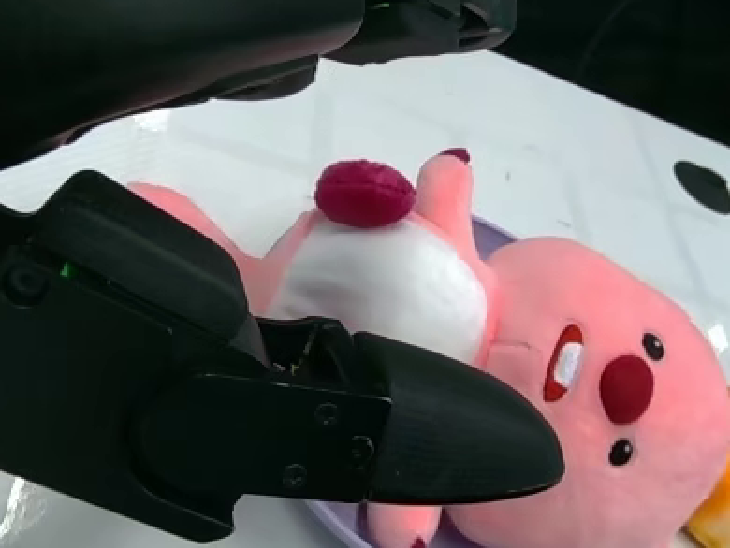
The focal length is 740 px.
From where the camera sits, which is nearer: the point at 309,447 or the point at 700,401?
the point at 309,447

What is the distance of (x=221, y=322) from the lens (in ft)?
0.34

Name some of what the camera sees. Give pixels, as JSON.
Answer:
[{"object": "doll", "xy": [517, 345]}]

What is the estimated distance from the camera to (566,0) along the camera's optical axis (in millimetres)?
808

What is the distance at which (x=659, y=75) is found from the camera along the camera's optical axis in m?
0.86

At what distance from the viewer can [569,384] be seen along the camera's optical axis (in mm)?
242

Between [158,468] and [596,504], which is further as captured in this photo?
[596,504]

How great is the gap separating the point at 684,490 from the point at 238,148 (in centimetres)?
26.1

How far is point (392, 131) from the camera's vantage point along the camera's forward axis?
0.45 m

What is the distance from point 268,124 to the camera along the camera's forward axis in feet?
1.34

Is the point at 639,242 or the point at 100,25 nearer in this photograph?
the point at 100,25

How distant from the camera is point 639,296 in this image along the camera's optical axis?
10.24 inches

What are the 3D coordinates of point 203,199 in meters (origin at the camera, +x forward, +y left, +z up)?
(0.354, 0.077, 0.036)

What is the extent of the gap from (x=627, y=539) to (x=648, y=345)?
2.64 inches

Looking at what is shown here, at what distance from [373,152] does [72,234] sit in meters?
0.35

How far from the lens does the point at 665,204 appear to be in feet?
1.76

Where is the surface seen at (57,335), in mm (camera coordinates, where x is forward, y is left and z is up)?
(86, 35, -7)

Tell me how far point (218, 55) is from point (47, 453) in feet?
0.16
